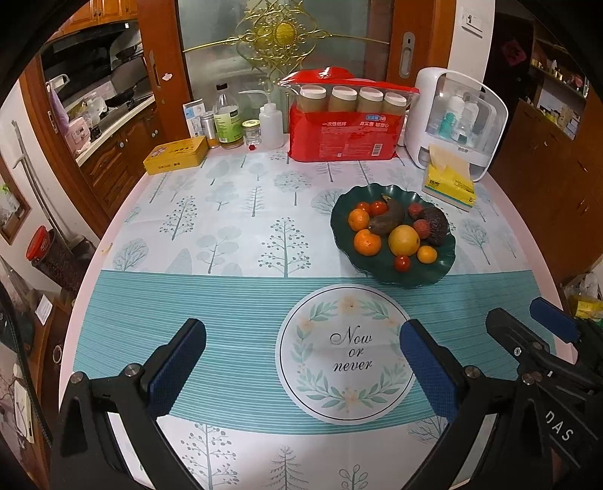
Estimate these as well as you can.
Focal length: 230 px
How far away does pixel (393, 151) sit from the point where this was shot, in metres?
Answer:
0.54
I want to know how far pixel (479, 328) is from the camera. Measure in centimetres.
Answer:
29
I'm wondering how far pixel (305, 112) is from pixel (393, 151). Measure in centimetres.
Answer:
27
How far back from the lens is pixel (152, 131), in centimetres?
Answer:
138
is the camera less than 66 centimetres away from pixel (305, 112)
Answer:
yes
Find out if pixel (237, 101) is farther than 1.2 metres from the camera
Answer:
no
